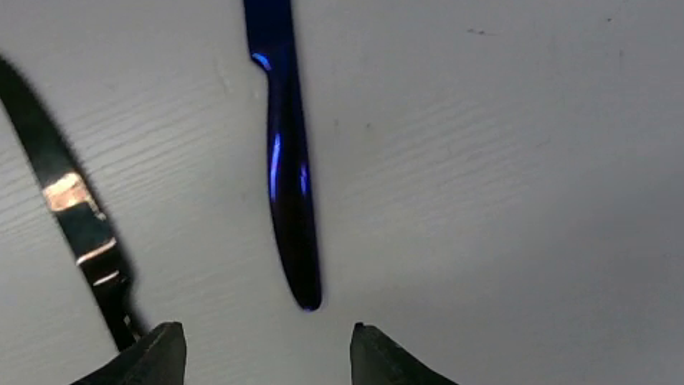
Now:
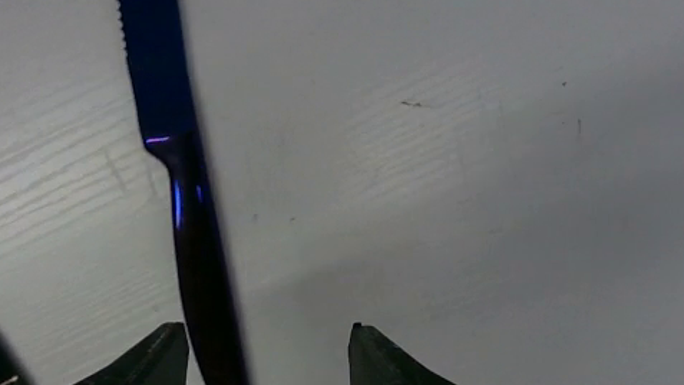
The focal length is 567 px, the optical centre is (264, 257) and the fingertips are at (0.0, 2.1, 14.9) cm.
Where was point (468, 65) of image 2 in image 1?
[526, 0]
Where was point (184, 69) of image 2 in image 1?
out of view
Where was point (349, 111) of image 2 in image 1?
[424, 35]
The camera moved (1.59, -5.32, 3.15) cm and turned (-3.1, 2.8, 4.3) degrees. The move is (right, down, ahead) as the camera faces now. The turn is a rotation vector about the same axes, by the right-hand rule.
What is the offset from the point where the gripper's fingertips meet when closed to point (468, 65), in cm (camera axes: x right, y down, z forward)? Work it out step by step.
Match in image 1: (526, 0)
Lens distortion: small
Without the rotation = (526, 0) rotated by (3.1, -2.8, -4.3) degrees = (479, -50)
Disparity in y = -50 - 65 = -115 px
Pixels from centre = -50 - 257 = -307 px
Depth = (focal length · move down - pixels from centre · move ahead) / disparity = (567 · (-5.32) - (-307) · 3.15) / (-115) = (-3016.44 - (-967.05)) / (-115) = -2049.39 / (-115) = 17.8 cm
Right of the camera = (x - centre x) · depth / focal length = (468 - 264) · 17.8 / 567 = 6.4 cm
Down from the camera = (y - centre y) · depth / focal length = (65 - 257) · 17.8 / 567 = -6.0 cm
From the fingertips = (right, down, depth) - fingertips = (6.4, -6.0, 17.8) - (0.0, 2.1, 14.9) = (6.4, -8.1, 2.9) cm
Between the fingers? no
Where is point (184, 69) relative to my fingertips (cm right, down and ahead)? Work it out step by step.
Match in image 1: out of view, so can't triangulate
Estimated depth ≈ 18.0 cm
Right of the camera = (x - centre x) · depth / focal length = (184 - 264) · 18.0 / 567 = -2.5 cm
Down from the camera = (y - centre y) · depth / focal length = (69 - 257) · 18.0 / 567 = -6.0 cm
From the fingertips = (right, down, depth) - fingertips = (-2.5, -6.0, 18.0) - (0.0, 2.1, 14.9) = (-2.5, -8.1, 3.1) cm
Between the fingers? no
